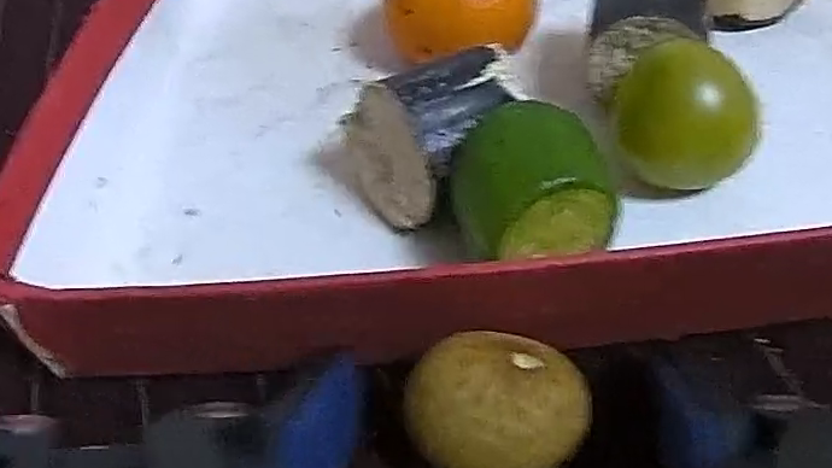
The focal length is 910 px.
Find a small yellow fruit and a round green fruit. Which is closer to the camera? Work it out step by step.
Small yellow fruit: at (492, 405), depth ≈ 13.9 cm
Round green fruit: at (686, 117), depth ≈ 19.5 cm
Compare the depths: 13.9 < 19.5
Closer to the camera: small yellow fruit
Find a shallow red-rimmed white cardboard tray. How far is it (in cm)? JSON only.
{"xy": [170, 215], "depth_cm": 21.1}
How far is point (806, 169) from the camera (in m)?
0.214
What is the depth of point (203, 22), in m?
0.284
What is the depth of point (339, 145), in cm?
23.1
